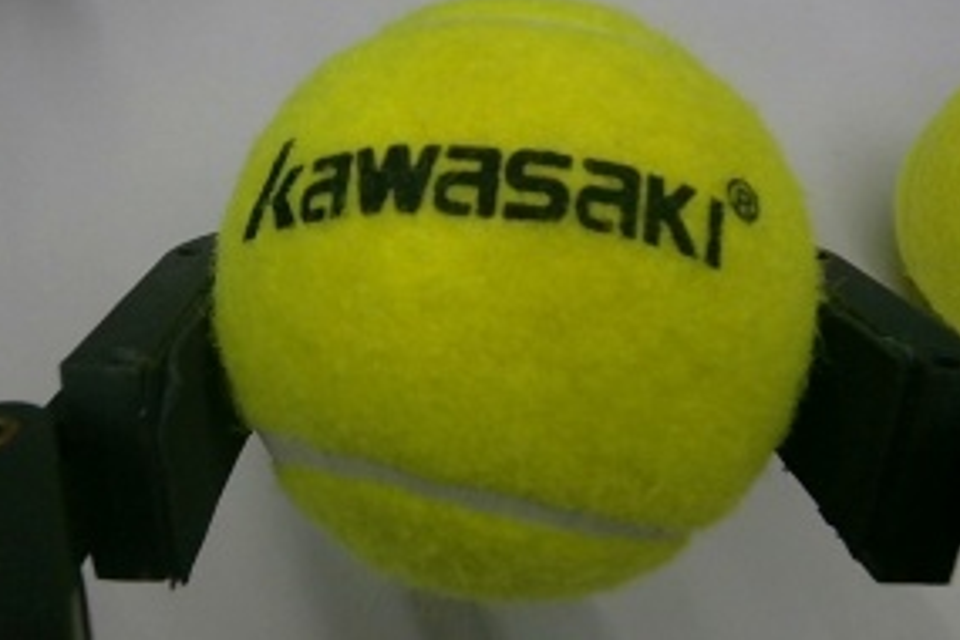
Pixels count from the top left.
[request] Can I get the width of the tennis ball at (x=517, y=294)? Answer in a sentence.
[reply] It measures about 5.5 centimeters.
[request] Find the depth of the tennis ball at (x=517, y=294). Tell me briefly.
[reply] 5.8 centimeters from the camera.
